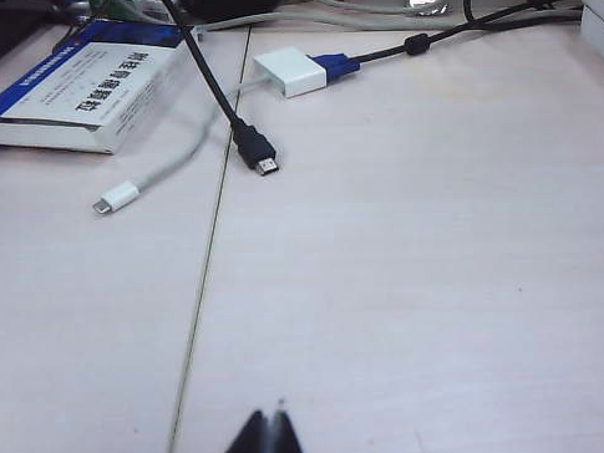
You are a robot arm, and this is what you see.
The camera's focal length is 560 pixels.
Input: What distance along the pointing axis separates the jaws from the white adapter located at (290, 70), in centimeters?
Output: about 38.8 centimeters
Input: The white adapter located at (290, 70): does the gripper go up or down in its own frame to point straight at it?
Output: down
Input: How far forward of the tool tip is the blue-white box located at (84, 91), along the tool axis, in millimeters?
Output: about 331 millimeters
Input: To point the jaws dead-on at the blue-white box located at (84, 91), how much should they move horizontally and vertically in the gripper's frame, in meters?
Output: left: 0.167 meters / down: 0.048 meters
